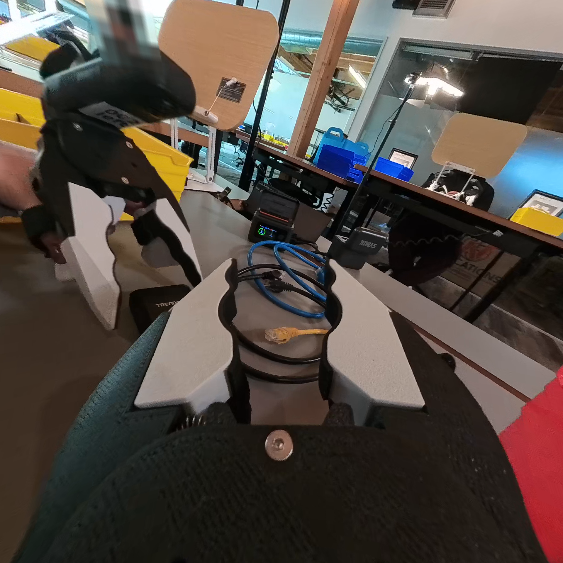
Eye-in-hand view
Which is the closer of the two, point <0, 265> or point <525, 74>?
Point <0, 265> sits closer.
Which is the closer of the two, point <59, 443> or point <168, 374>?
Point <168, 374> sits closer.
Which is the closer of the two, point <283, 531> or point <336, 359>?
Point <283, 531> sits closer.
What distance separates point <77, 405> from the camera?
Point <77, 405> sits about 141mm away.
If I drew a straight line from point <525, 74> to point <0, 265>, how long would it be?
It comes to 1672mm.
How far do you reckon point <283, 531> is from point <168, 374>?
It comes to 47mm.
